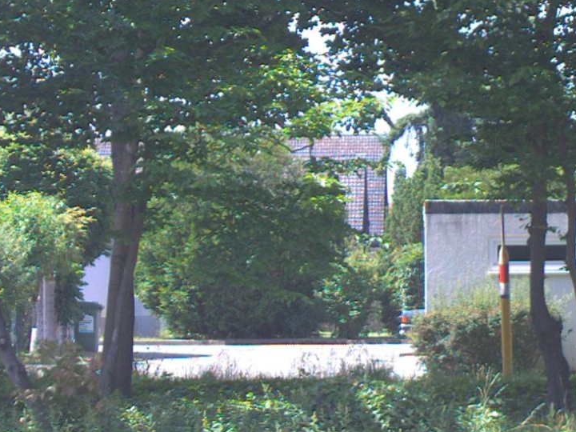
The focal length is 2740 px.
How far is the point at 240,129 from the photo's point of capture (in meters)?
20.1

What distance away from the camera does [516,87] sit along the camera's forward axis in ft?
74.0

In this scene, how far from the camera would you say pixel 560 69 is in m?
21.3

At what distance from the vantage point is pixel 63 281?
52077mm

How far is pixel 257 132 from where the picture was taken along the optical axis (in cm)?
2021

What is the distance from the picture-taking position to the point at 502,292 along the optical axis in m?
37.4

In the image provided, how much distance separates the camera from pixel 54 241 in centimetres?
4854

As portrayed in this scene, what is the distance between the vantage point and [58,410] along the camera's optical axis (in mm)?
20630

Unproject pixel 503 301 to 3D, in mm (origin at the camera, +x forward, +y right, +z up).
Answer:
(36764, 2883, -1136)

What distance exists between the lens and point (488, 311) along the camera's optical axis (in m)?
36.7
